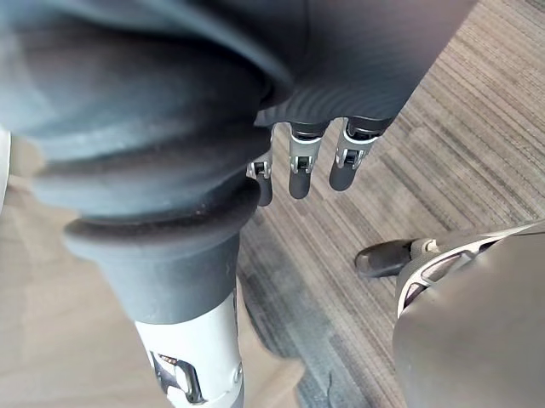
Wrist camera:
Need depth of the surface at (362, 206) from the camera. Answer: 22.0 inches
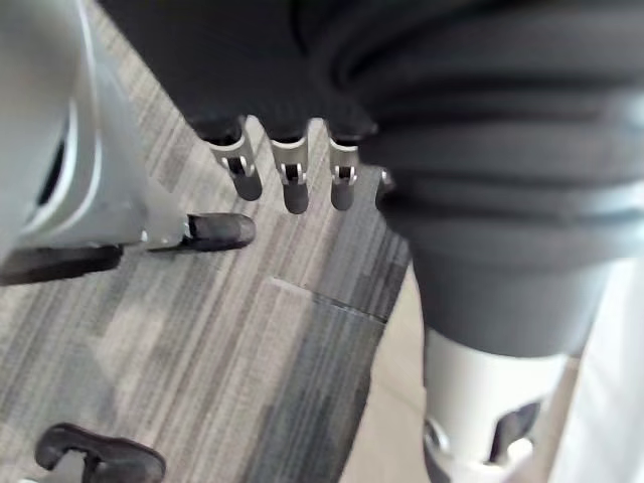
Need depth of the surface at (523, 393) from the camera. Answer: 2.4 inches
